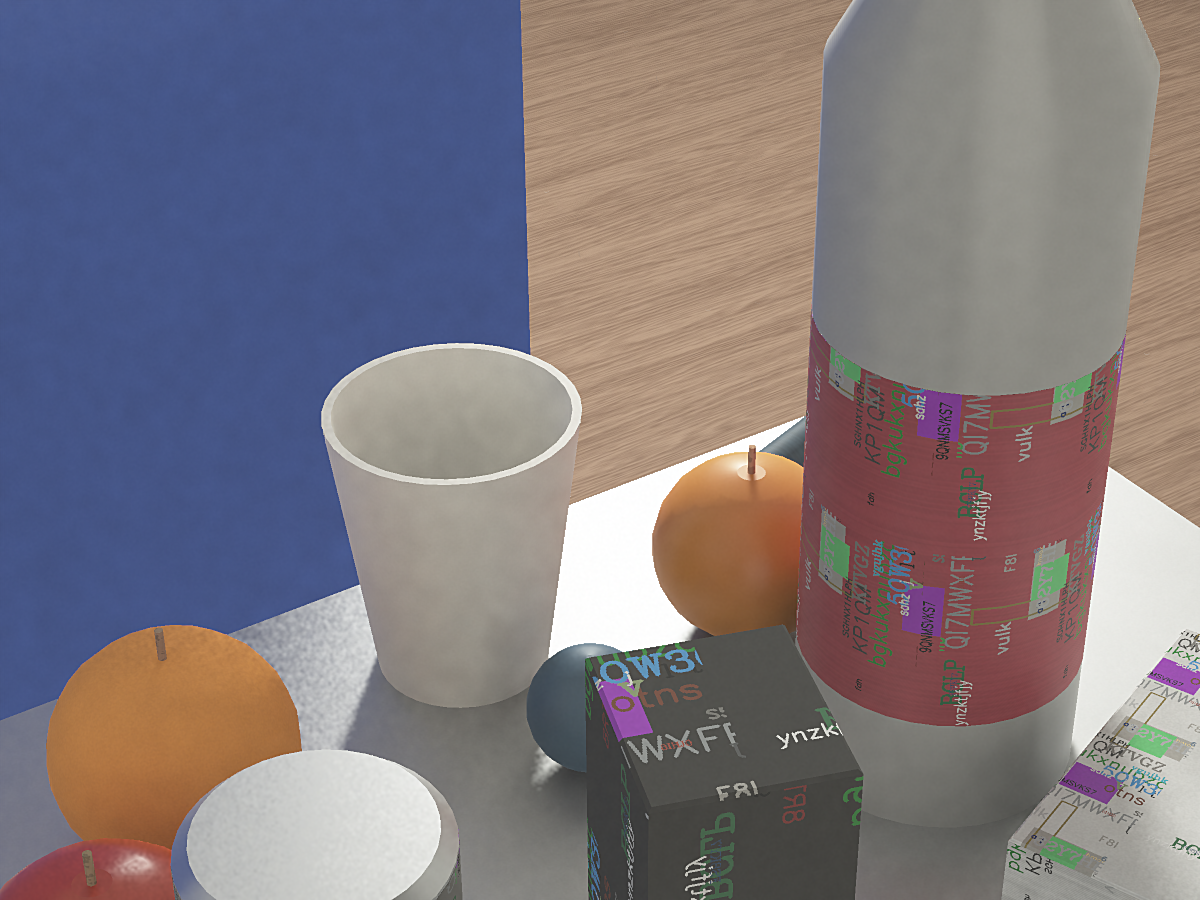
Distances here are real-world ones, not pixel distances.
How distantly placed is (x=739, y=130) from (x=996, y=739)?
2.45m

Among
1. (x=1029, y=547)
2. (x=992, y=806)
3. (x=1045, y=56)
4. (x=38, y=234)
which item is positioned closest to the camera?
(x=1045, y=56)

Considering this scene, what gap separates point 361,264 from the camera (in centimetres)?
120.3

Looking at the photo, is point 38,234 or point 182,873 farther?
point 38,234

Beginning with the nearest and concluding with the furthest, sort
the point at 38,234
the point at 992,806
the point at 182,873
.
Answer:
the point at 182,873, the point at 992,806, the point at 38,234

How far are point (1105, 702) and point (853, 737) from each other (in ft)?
0.34

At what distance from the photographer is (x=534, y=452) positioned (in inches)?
30.75

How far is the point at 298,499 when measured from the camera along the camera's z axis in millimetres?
1252

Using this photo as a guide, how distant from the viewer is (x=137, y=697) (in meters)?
0.68

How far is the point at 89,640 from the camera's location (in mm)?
1220

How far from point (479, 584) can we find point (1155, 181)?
2.39 meters

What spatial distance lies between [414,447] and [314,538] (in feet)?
1.62

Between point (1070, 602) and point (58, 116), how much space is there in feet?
1.86

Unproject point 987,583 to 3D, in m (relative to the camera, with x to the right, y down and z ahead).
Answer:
(0.109, 0.038, 0.675)

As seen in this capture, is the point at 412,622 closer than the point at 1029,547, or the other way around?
the point at 1029,547

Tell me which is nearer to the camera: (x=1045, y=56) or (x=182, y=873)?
(x=182, y=873)

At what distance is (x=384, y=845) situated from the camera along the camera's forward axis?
546mm

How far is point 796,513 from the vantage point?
770 millimetres

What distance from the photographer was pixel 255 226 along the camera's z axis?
1.16 metres

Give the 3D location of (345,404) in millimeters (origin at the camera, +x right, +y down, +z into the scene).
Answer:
(-80, -14, 759)

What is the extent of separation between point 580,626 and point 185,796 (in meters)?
0.18

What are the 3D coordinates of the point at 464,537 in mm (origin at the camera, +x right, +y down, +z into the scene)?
(-41, 26, 726)

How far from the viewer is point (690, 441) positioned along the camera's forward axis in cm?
250.8
